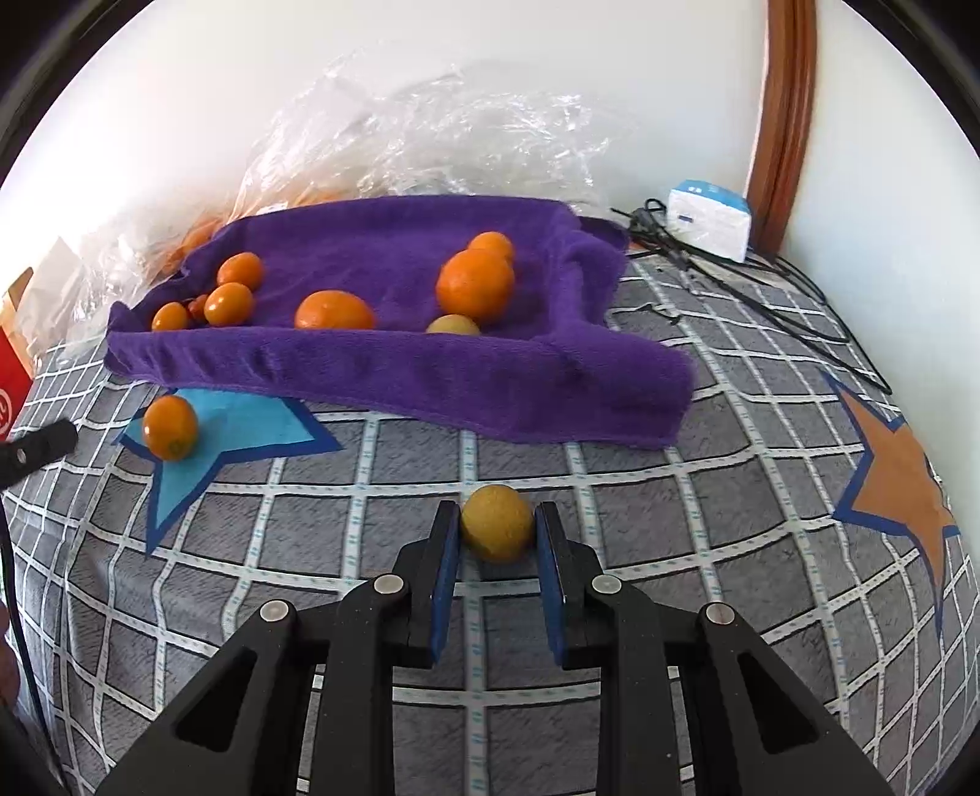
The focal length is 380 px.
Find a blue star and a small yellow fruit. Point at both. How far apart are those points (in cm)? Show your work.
Blue star: pixel (239, 427), depth ≈ 15.7 cm
Small yellow fruit: pixel (498, 520), depth ≈ 10.7 cm
Gap across the image ≈ 13.2 cm
Depth gap = 15.7 - 10.7 = 5.0 cm
Total distance = sqrt(gap across the image^2 + depth gap^2) = sqrt(13.2^2 + 5.0^2) = 14.1 cm
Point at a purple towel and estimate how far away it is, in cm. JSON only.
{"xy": [546, 374], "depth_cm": 14.0}
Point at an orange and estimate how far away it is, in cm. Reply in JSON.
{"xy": [474, 286], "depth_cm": 17.7}
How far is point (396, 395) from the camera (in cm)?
15.6
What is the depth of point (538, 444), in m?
0.153
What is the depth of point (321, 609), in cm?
7.0
